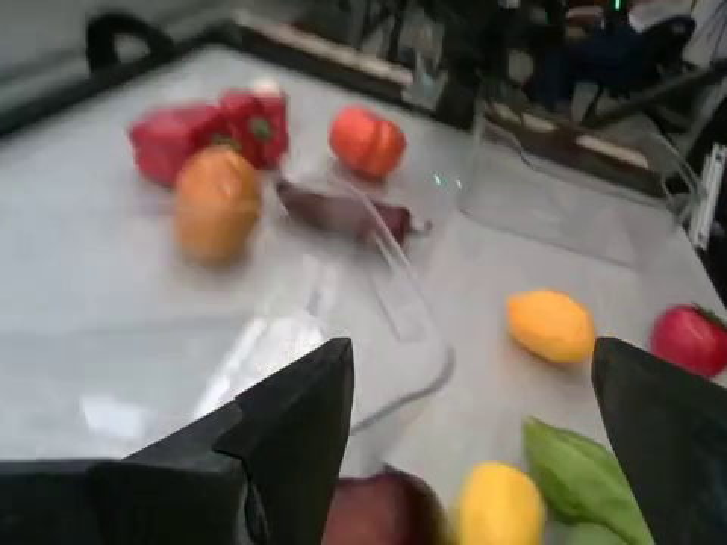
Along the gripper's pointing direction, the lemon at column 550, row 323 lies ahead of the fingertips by 10.3 inches.
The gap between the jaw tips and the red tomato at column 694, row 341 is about 14.7 inches.
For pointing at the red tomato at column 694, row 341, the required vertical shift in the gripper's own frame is down.
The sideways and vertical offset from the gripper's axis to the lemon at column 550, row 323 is 3.4 inches right and 4.4 inches down.
